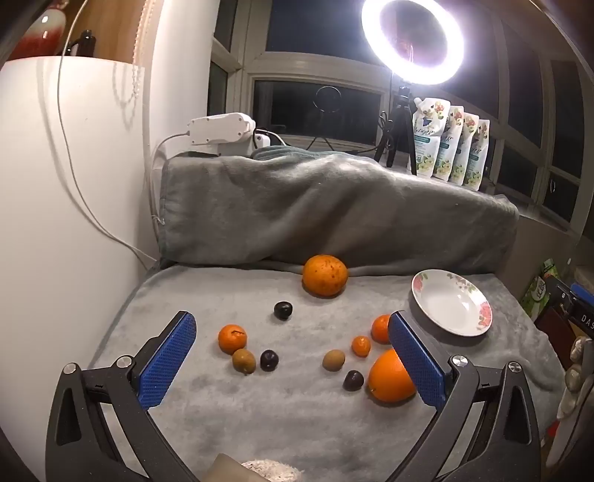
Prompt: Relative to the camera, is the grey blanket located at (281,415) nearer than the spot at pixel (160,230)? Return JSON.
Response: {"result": true}

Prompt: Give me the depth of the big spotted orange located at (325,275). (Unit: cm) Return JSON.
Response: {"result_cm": 34.9}

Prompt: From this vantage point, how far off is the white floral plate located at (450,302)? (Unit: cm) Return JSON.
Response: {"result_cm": 35.0}

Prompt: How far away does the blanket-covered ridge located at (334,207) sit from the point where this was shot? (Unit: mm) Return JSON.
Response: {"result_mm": 369}

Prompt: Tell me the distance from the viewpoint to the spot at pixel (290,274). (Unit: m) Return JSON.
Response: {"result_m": 0.412}

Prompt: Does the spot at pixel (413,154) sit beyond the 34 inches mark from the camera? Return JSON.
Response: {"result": false}

